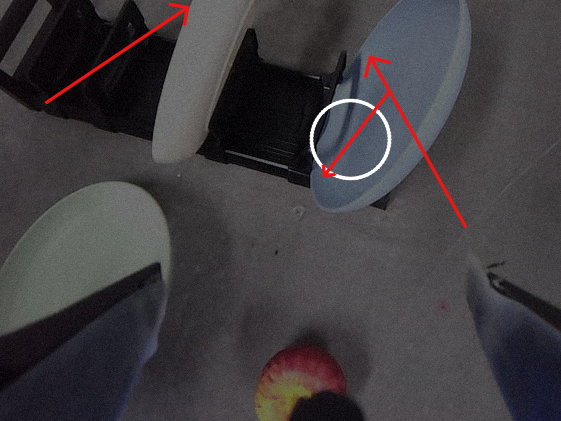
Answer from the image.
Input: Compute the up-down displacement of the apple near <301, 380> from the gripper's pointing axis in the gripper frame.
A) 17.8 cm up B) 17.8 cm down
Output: B
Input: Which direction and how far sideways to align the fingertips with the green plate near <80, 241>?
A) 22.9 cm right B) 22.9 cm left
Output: B
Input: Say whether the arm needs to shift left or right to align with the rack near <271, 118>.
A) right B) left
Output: B
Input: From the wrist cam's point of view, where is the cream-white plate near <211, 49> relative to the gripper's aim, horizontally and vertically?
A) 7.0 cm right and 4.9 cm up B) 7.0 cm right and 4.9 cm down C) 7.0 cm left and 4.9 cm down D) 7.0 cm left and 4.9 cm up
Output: D
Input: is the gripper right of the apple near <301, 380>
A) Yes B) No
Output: A
